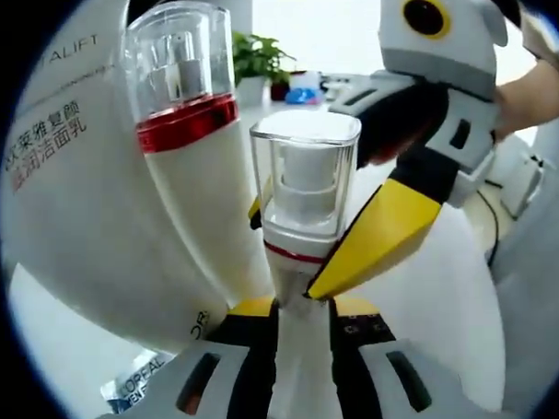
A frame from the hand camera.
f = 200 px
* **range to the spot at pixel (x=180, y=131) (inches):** 2.0
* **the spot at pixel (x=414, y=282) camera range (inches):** 5.0
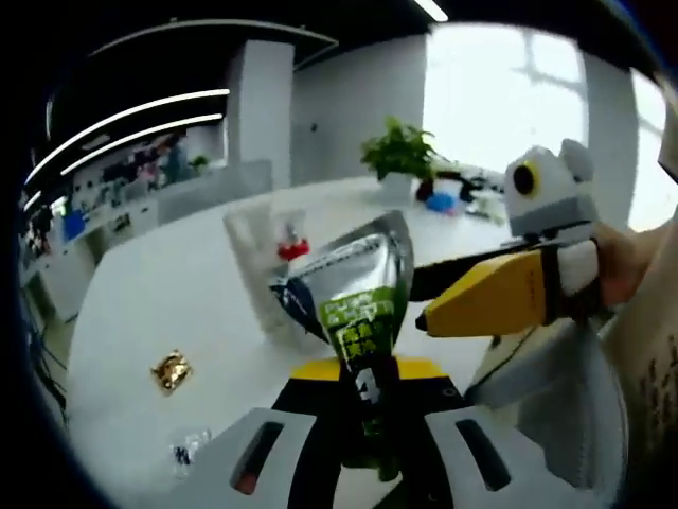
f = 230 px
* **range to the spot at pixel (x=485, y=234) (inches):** 26.6
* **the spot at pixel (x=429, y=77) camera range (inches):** 65.9
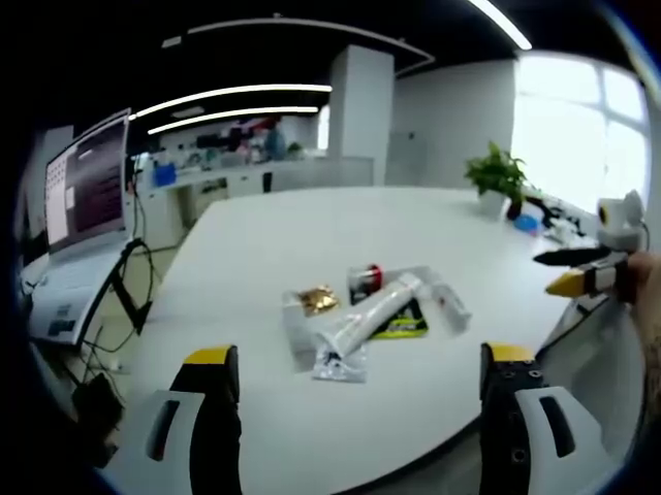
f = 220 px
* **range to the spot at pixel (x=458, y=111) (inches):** 83.0
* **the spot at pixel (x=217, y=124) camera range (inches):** 147.3
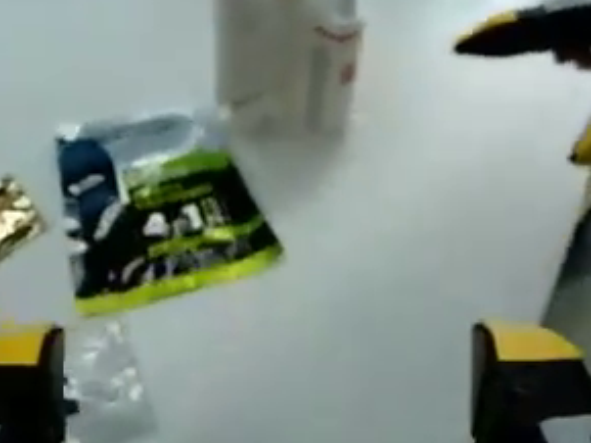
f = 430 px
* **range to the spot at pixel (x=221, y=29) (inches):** 9.3
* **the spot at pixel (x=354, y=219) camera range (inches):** 10.5
